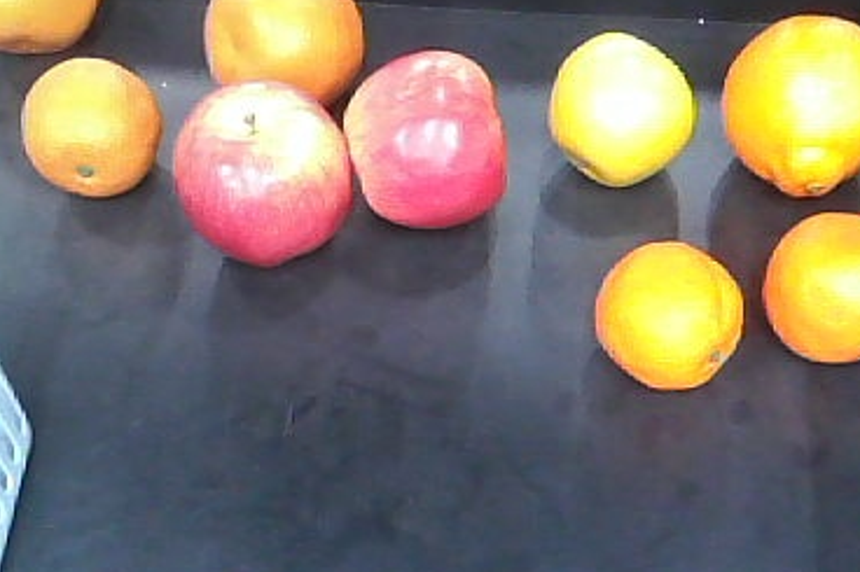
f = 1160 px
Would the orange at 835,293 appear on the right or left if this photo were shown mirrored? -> Left.
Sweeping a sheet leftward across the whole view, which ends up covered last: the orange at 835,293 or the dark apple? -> The dark apple.
